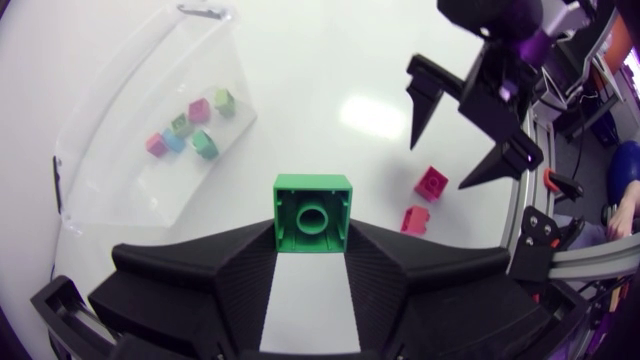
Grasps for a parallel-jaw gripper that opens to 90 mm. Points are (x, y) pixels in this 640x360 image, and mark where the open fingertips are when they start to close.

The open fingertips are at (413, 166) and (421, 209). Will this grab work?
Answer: No

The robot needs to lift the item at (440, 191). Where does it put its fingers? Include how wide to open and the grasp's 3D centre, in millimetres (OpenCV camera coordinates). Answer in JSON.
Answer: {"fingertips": [[412, 173], [444, 198]], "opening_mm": 55, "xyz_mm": [150, 29, 260]}

